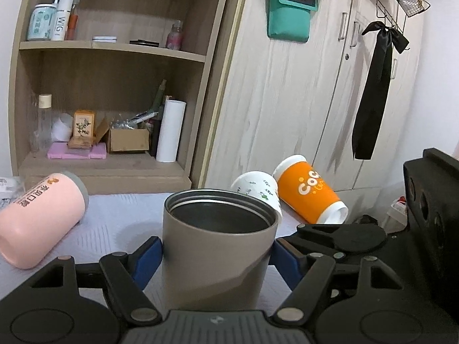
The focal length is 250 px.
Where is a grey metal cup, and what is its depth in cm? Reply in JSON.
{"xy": [218, 236], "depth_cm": 11.7}
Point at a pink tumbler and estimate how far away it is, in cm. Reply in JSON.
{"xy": [25, 230], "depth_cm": 16.6}
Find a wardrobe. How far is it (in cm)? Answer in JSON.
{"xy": [292, 97], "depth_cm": 64.5}
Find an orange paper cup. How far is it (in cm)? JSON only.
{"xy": [302, 188], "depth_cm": 39.0}
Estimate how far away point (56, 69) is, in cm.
62.3
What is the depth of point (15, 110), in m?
0.429
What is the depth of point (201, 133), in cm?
64.6
